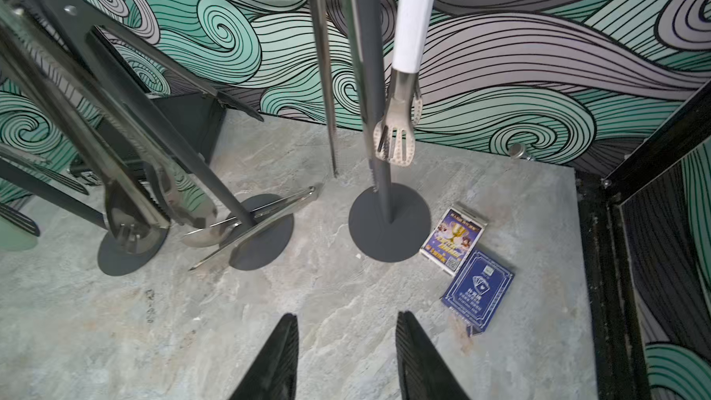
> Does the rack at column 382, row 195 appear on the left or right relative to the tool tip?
Right, that's it.
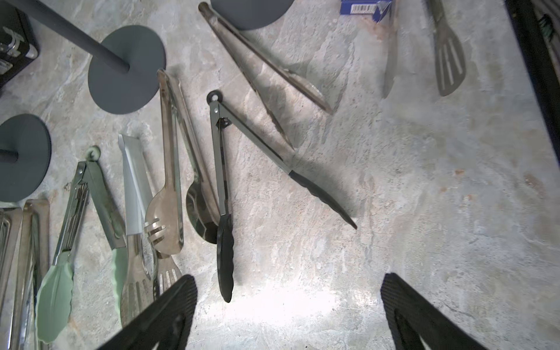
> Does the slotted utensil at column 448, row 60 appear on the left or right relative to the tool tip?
Right, that's it.
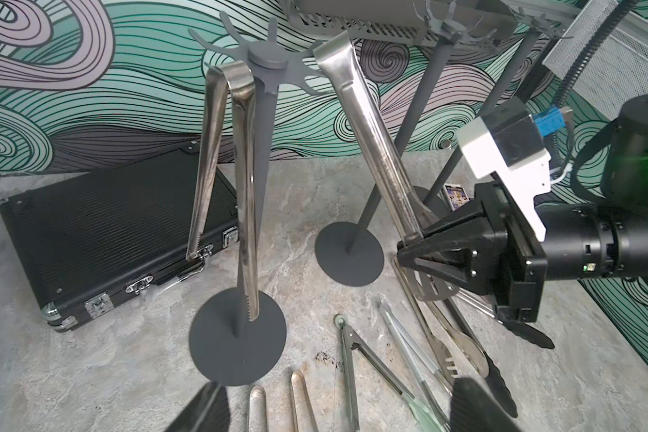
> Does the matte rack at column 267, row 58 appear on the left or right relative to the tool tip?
Left, that's it.
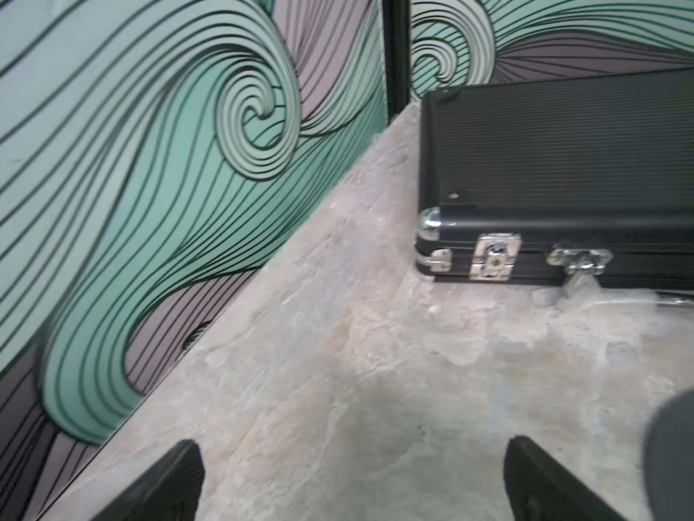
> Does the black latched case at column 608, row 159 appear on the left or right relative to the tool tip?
Right, that's it.
